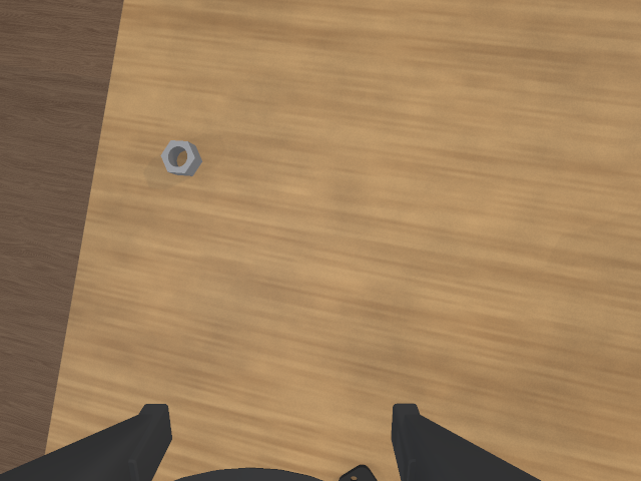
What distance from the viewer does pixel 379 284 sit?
21.5 cm

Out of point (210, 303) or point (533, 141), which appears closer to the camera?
point (533, 141)

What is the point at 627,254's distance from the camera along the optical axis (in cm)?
19.6

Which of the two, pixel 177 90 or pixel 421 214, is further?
pixel 177 90

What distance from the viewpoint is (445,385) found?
0.685ft

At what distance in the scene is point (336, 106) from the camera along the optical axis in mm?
219

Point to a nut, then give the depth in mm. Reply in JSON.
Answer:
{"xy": [174, 153], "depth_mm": 229}

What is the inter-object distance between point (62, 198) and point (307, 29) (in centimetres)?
127.5

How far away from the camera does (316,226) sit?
0.722 ft

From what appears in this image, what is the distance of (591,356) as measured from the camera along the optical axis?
198 mm

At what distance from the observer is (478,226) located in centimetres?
20.7

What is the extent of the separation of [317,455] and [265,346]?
0.071 meters

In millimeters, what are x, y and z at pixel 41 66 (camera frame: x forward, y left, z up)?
(1209, 913, 569)

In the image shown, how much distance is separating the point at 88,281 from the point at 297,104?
17.6cm

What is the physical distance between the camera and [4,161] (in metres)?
1.226

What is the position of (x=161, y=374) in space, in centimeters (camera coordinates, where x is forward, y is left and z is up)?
(23.3, 10.0, -8.4)

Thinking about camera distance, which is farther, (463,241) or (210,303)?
(210,303)

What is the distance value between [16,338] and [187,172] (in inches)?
55.00
